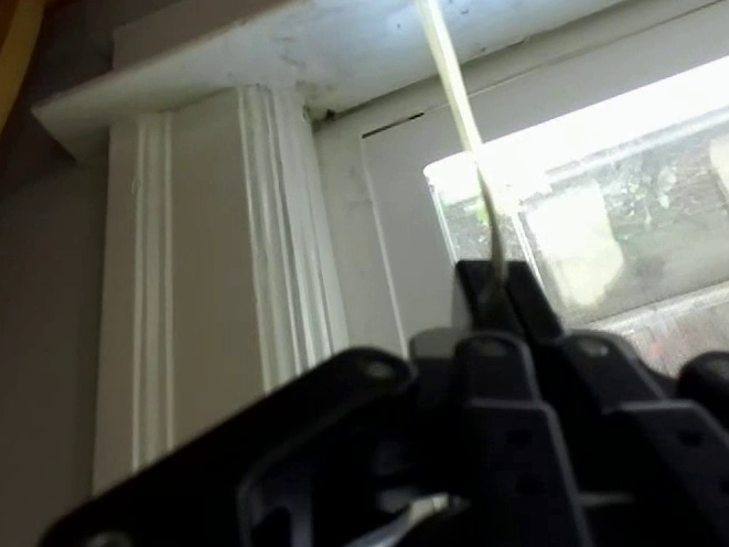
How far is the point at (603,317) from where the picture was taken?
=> 39.6 cm
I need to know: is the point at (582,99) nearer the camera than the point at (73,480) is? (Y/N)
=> N
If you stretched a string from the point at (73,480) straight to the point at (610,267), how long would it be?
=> 27.1 cm
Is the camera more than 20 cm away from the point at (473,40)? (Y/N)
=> Y
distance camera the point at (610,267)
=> 40.0 cm
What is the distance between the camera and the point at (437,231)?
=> 42.7 cm
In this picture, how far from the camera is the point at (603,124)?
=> 42.7 cm
